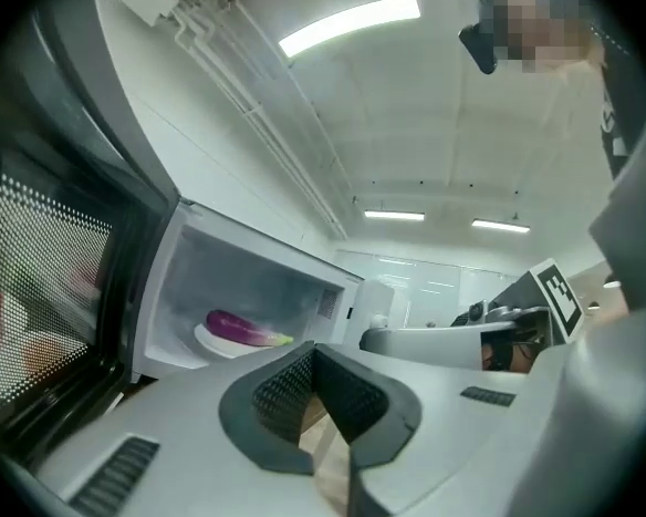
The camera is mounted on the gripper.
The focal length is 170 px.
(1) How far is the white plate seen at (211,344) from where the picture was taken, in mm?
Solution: Roughly 214 millimetres.
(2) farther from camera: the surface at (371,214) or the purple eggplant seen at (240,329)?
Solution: The surface at (371,214).
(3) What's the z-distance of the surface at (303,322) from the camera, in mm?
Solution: The surface at (303,322) sits about 361 millimetres away.
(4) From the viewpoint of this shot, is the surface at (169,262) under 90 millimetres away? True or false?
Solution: False.
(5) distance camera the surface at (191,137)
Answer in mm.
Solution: Maybe 1466 millimetres.
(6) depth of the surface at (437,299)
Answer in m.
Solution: That's 3.317 metres.
